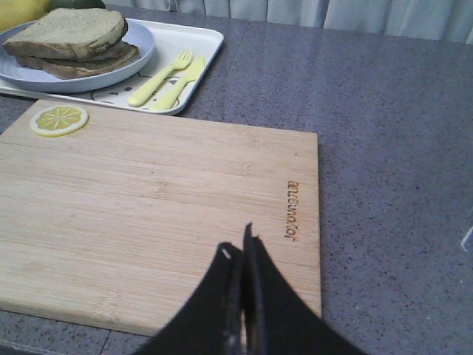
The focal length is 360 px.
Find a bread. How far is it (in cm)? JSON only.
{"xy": [68, 33], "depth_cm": 47.2}
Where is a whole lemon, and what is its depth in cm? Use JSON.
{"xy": [17, 12], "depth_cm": 56.4}
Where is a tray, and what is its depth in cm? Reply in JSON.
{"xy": [173, 38], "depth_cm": 62.0}
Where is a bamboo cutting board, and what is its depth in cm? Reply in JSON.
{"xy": [119, 208], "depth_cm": 31.4}
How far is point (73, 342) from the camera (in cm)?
24.7
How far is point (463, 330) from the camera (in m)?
0.26
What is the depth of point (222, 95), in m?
0.49
